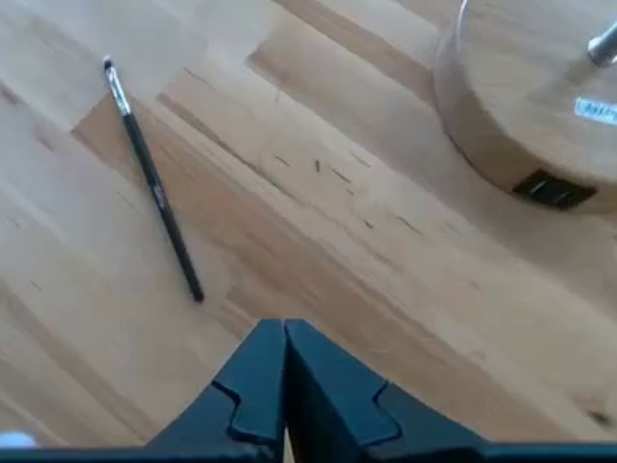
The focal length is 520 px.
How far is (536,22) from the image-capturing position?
27.3 cm

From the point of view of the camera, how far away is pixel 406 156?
0.28 meters

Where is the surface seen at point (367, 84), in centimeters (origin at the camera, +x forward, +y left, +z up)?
(29.0, -3.1, 7.9)

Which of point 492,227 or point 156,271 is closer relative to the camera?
point 156,271

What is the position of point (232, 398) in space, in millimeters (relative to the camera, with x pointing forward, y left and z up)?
(68, 10, -22)

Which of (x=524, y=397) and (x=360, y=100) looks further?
(x=360, y=100)

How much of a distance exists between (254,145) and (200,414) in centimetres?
21.8

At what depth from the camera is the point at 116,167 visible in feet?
0.84

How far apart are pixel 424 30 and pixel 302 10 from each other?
70 millimetres

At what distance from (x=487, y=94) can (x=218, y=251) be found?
147mm

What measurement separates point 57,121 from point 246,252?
0.402 feet

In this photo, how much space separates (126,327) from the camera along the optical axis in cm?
23.1

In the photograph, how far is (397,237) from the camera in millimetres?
264

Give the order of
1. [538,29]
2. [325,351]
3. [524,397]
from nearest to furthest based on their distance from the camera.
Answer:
1. [325,351]
2. [524,397]
3. [538,29]

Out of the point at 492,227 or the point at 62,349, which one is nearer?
the point at 62,349

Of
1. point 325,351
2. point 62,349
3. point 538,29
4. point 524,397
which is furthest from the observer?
point 538,29

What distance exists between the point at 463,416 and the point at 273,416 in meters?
0.20

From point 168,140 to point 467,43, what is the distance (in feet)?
0.51

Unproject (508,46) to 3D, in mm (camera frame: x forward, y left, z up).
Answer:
(267, -95, 89)

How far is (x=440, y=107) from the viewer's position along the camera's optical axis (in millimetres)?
286

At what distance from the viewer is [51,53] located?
0.27 m

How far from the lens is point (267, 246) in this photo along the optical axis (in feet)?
0.83

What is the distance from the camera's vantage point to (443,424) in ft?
0.22
